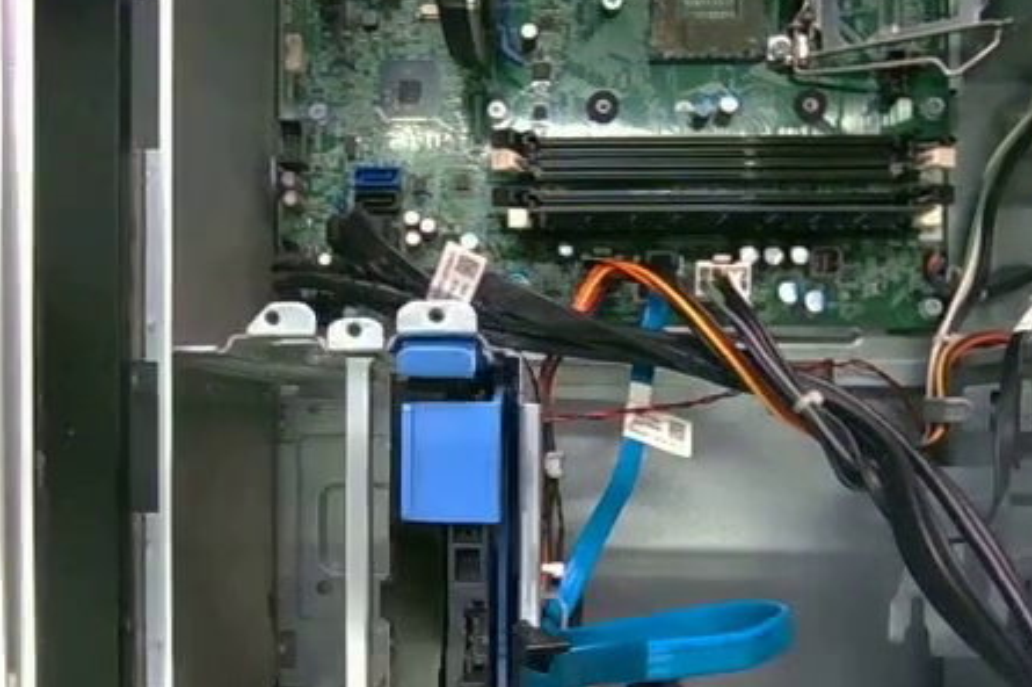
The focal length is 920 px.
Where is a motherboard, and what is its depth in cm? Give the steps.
Pixel: (553, 73)
Edges: (284, 97), (952, 103)
Apparent size = sqrt((952 - 284)^2 + (103 - 97)^2) = 668 px
Real size: about 24.5 cm
Distance from the camera = focal length * real size / apparent size = 920 * 24.5 / 668 = 33.7 cm
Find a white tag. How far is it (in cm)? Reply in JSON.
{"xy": [460, 270], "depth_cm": 26.9}
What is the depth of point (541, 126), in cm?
33.9
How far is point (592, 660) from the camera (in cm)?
20.8
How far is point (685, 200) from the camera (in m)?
0.325
